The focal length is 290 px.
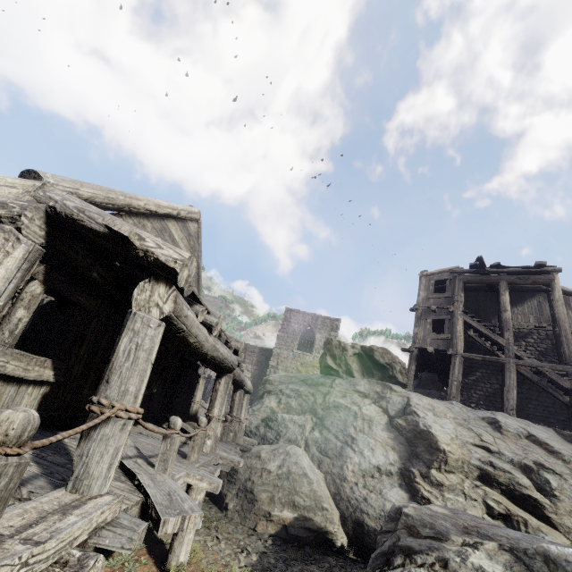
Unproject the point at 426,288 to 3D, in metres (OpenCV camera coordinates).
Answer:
(9.37, 0.15, 19.05)

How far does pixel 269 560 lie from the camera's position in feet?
22.9

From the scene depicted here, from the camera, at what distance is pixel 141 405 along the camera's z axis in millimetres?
7020

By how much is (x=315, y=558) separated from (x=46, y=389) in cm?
785

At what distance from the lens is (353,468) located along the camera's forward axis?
32.2 feet

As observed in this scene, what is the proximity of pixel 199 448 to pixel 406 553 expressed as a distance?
3667 mm

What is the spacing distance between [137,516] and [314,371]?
25.9 m

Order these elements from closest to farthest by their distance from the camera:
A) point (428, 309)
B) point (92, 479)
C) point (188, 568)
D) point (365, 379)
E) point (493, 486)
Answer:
1. point (92, 479)
2. point (188, 568)
3. point (493, 486)
4. point (365, 379)
5. point (428, 309)

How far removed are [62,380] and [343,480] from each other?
29.5 ft

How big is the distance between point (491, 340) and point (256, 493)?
15427mm

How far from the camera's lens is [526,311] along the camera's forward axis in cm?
1733

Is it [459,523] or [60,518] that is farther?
[459,523]

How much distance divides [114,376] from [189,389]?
9.31 metres

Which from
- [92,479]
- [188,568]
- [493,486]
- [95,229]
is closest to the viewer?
[92,479]

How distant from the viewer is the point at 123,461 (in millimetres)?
3818

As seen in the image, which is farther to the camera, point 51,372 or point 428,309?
point 428,309

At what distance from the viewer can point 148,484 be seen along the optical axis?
132 inches

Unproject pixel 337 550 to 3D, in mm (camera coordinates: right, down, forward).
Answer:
(1489, 7654, 8289)

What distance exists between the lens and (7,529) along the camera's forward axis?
177 centimetres

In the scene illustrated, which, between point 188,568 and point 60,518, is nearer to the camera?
point 60,518

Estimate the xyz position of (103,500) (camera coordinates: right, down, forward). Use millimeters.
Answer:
(-1534, 1804, 2400)

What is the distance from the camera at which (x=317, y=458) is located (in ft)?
35.7

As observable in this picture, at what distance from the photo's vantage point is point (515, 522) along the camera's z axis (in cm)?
806
